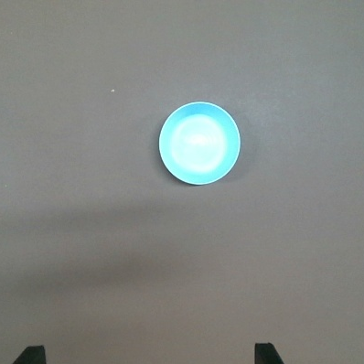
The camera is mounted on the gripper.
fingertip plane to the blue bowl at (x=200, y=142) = 417 millimetres
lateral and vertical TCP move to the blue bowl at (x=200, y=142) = 57 millimetres to the right, 137 millimetres up
